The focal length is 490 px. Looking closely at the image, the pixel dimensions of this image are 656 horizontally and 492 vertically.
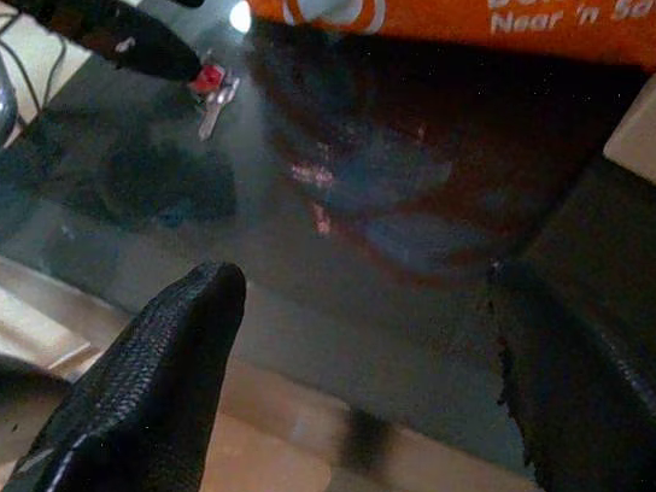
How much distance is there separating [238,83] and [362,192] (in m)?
0.106

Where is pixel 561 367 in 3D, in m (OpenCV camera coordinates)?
(0.036, 0.019, 0.075)

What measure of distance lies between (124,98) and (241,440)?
0.596m

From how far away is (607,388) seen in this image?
0.065m

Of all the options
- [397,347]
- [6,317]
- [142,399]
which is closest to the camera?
[142,399]

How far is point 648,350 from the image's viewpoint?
0.221ft

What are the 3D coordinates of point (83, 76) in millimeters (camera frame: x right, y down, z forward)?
(-150, -104, 293)

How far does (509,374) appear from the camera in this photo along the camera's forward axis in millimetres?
96

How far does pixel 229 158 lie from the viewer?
10.26 inches

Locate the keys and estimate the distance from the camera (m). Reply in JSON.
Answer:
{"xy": [215, 83], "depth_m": 0.285}

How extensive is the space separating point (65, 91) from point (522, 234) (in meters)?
0.274

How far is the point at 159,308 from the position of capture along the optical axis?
78mm

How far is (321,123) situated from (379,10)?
8.0 cm

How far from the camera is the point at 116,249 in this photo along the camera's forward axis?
0.241m

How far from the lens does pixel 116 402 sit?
0.199ft

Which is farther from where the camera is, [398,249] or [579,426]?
[398,249]

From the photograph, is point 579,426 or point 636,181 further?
point 636,181

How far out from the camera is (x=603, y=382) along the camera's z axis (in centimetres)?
6.6
